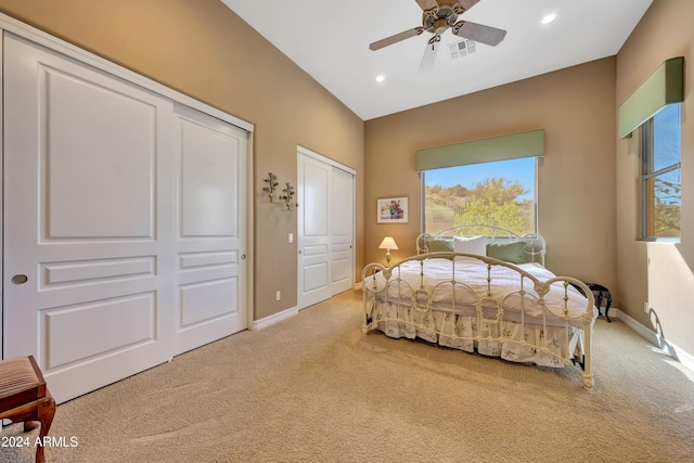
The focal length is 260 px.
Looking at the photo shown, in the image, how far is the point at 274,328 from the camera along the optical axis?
124 inches

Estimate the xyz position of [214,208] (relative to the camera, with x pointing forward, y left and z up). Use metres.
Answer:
(2.74, 1.41, 0.24)

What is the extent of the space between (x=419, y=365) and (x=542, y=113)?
4.17 meters

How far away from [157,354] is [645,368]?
4.18 m

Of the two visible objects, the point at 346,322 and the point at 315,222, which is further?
the point at 315,222

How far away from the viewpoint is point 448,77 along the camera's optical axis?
393 centimetres

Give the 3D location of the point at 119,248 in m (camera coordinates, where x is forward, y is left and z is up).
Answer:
(2.02, 1.78, -0.14)

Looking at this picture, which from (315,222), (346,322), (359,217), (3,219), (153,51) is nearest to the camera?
(3,219)

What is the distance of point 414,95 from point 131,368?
5.14 meters

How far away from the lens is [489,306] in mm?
2350

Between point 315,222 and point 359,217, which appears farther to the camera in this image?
point 359,217

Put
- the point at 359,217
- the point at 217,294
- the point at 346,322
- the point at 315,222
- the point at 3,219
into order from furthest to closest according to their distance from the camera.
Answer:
the point at 359,217, the point at 315,222, the point at 346,322, the point at 217,294, the point at 3,219

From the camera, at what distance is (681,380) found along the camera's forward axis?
1999 millimetres

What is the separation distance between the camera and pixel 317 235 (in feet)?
13.9

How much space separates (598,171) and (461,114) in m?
2.15

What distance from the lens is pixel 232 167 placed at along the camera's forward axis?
2924mm

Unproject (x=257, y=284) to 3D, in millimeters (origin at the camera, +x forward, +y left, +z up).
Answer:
(3107, 1077, -640)

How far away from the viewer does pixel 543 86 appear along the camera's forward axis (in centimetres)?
393

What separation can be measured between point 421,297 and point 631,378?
65.5 inches

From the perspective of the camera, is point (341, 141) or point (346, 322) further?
point (341, 141)

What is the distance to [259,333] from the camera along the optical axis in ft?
9.77

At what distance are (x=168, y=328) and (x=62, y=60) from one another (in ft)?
7.05

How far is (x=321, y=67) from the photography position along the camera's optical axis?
12.3 feet
